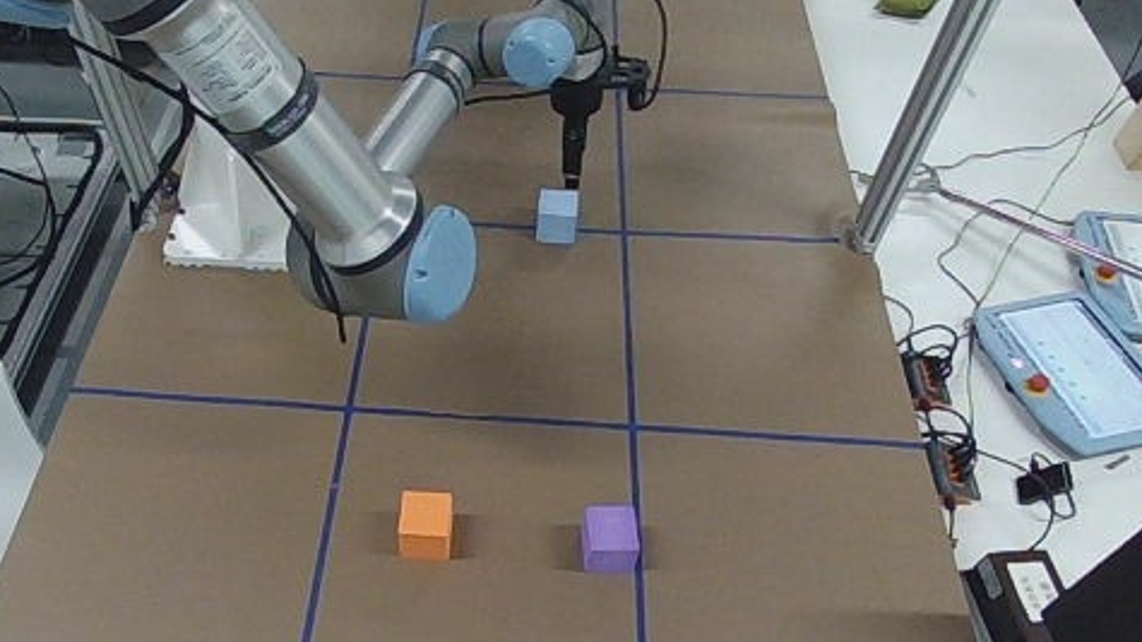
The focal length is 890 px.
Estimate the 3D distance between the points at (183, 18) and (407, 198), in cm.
26.7
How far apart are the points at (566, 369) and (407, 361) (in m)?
0.232
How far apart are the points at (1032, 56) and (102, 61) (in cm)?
191.5
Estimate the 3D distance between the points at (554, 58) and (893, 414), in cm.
67.3
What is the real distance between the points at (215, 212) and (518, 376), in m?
0.586
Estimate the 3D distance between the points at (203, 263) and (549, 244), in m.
0.554
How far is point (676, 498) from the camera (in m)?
1.164
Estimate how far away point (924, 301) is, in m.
1.510
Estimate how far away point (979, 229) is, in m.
1.613
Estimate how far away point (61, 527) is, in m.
1.136
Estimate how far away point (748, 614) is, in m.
1.069
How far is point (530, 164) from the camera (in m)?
1.558
